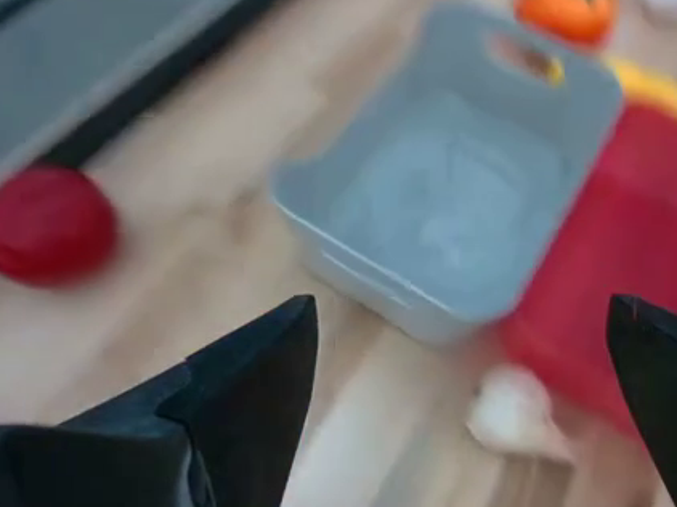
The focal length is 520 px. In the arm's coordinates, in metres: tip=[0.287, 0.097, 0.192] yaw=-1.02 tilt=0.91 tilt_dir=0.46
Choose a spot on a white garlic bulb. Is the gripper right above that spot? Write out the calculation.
White garlic bulb: pixel (515, 409)
Going straight down, the gripper lands at: (394, 461)
Gap right in the image ≈ 0.056 m
Gap up in the image ≈ 0.019 m
Image right, in the arm's axes = (cos(yaw), sin(yaw)) = (cos(-1.02), sin(-1.02)) = (0.523, -0.852)
Image up, in the arm's axes = (-sin(yaw), cos(yaw)) = (0.852, 0.523)
Move = gap right * image right + gap up * image up = 0.056 * (0.523, -0.852) + 0.019 * (0.852, 0.523) = (0.045, -0.038) m
New position = tip + move = (0.287, 0.097) + (0.045, -0.038) = (0.332, 0.059) m
Distance to move = sqrt(0.045^2 + (-0.038)^2) = 0.059 m
Lined up (within 0.02 m)? 0.059 >= 0.02, so no
